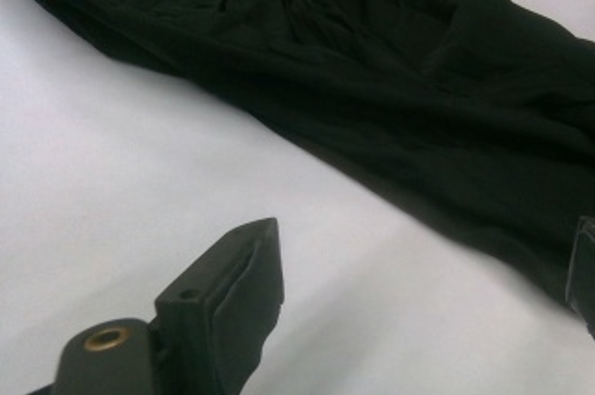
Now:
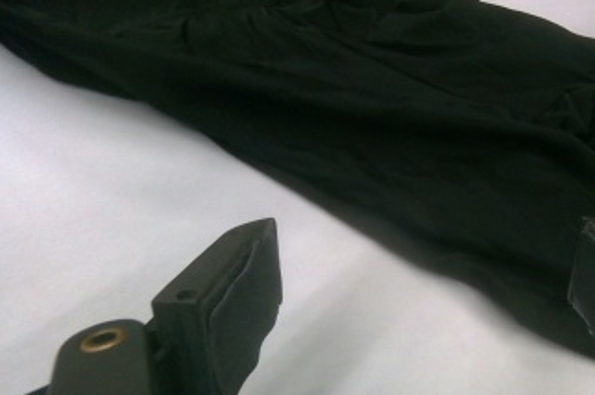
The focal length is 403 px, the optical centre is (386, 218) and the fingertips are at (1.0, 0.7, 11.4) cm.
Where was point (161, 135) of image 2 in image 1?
[207, 110]
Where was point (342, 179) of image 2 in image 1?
[379, 156]
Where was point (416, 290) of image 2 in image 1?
[447, 265]
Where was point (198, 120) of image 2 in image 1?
[239, 98]
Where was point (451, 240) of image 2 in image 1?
[484, 217]
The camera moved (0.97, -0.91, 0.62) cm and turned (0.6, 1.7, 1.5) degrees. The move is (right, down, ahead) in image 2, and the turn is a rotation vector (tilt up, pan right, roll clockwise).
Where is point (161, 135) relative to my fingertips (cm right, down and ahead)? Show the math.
In image 1: (207, 110)
Lens distortion: small
Corrected for the turn = (207, 110) rotated by (-0.6, -1.7, -1.5) degrees = (190, 118)
Shift in x = 190 - 161 = 29 px
Pixels from centre = 190 - 386 = -196 px
Depth = (focal length * move right - pixels from centre * move ahead) / shift = (403 * 0.97 - (-196) * 0.62) / 29 = (390.91 - (-121.52)) / 29 = 512.43 / 29 = 17.7 cm
Right of the camera = (x - centre x) * depth / focal length = (161 - 386) * 17.7 / 403 = -9.9 cm
Down from the camera = (y - centre y) * depth / focal length = (135 - 218) * 17.7 / 403 = -3.6 cm
Offset = (right, down, depth) - fingertips = (-9.9, -3.6, 17.7) - (1.0, 0.7, 11.4) = (-10.9, -4.3, 6.3) cm
Is that point where the fingertips would close? no
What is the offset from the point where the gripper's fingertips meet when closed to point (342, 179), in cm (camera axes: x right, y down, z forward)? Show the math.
In image 1: (379, 156)
Lens distortion: small
Corrected for the turn = (379, 156) rotated by (-0.6, -1.7, -1.5) degrees = (365, 161)
Shift in x = 365 - 342 = 23 px
Pixels from centre = 365 - 386 = -21 px
Depth = (focal length * move right - pixels from centre * move ahead) / shift = (403 * 0.97 - (-21) * 0.62) / 23 = (390.91 - (-13.02)) / 23 = 403.93 / 23 = 17.6 cm
Right of the camera = (x - centre x) * depth / focal length = (342 - 386) * 17.6 / 403 = -1.9 cm
Down from the camera = (y - centre y) * depth / focal length = (179 - 218) * 17.6 / 403 = -1.7 cm
Offset = (right, down, depth) - fingertips = (-1.9, -1.7, 17.6) - (1.0, 0.7, 11.4) = (-2.9, -2.4, 6.2) cm
Is that point where the fingertips would close? no
